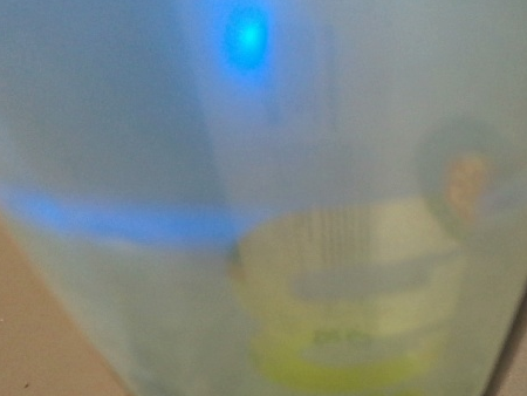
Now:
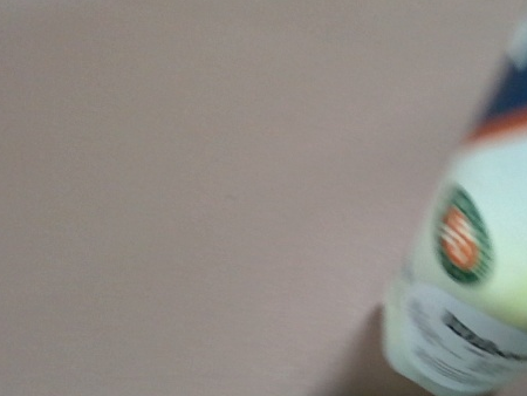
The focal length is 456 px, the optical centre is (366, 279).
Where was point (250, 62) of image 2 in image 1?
hidden
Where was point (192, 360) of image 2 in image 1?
out of view
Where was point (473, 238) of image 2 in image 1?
moved
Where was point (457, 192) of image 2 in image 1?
moved
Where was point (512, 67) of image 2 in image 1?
moved
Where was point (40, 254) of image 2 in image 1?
out of view
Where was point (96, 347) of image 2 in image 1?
out of view
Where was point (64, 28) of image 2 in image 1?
out of view
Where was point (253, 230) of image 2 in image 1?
out of view
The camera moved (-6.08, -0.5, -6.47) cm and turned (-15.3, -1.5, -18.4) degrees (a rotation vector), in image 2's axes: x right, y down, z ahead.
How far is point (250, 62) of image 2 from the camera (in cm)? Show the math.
In image 1: hidden, so can't triangulate
Depth: about 30.0 cm
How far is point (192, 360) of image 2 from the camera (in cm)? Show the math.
In image 1: out of view, so can't triangulate
Depth: about 21.3 cm
